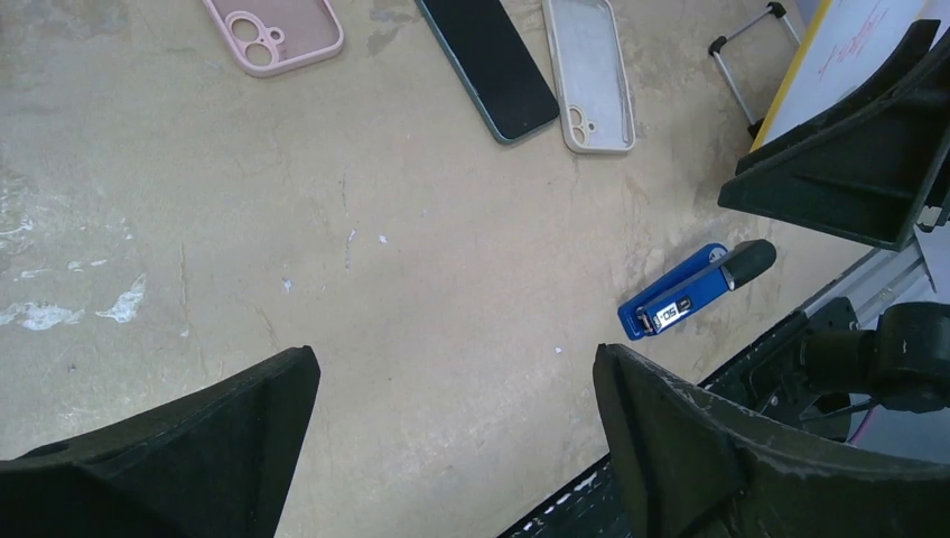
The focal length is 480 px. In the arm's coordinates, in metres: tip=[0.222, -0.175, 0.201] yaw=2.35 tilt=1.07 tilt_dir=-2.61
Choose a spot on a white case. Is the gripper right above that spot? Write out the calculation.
White case: pixel (592, 79)
Going straight down, the gripper lands at: (351, 358)
Offset right in the picture ≈ 0.203 m
Offset up in the picture ≈ 0.254 m
Picture right, in the arm's axes = (cos(yaw), sin(yaw)) = (cos(2.35), sin(2.35)) = (-0.703, 0.711)
Picture up, in the arm's axes = (-sin(yaw), cos(yaw)) = (-0.711, -0.703)
Move = offset right * picture right + offset up * picture up = 0.203 * (-0.703, 0.711) + 0.254 * (-0.711, -0.703) = (-0.323, -0.034) m
New position = tip + move = (0.222, -0.175) + (-0.323, -0.034) = (-0.101, -0.209) m
Length of the move = sqrt((-0.323)^2 + (-0.034)^2) = 0.325 m
Lined up (within 0.02 m)? 0.325 >= 0.02, so no
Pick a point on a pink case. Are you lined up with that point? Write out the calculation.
Pink case: pixel (295, 25)
Going straight down, the gripper lands at: (351, 358)
Offset right in the picture ≈ -0.052 m
Offset up in the picture ≈ 0.228 m
Picture right, in the arm's axes = (cos(yaw), sin(yaw)) = (cos(2.35), sin(2.35)) = (-0.703, 0.711)
Picture up, in the arm's axes = (-sin(yaw), cos(yaw)) = (-0.711, -0.703)
Move = offset right * picture right + offset up * picture up = -0.052 * (-0.703, 0.711) + 0.228 * (-0.711, -0.703) = (-0.126, -0.197) m
New position = tip + move = (0.222, -0.175) + (-0.126, -0.197) = (0.096, -0.372) m
Length of the move = sqrt((-0.126)^2 + (-0.197)^2) = 0.234 m
Lined up (within 0.02 m)? 0.234 >= 0.02, so no
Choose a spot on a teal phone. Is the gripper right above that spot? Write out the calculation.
Teal phone: pixel (469, 22)
Going straight down, the gripper lands at: (351, 358)
Offset right in the picture ≈ 0.078 m
Offset up in the picture ≈ 0.268 m
Picture right, in the arm's axes = (cos(yaw), sin(yaw)) = (cos(2.35), sin(2.35)) = (-0.703, 0.711)
Picture up, in the arm's axes = (-sin(yaw), cos(yaw)) = (-0.711, -0.703)
Move = offset right * picture right + offset up * picture up = 0.078 * (-0.703, 0.711) + 0.268 * (-0.711, -0.703) = (-0.245, -0.133) m
New position = tip + move = (0.222, -0.175) + (-0.245, -0.133) = (-0.023, -0.308) m
Length of the move = sqrt((-0.245)^2 + (-0.133)^2) = 0.279 m
Lined up (within 0.02 m)? 0.279 >= 0.02, so no
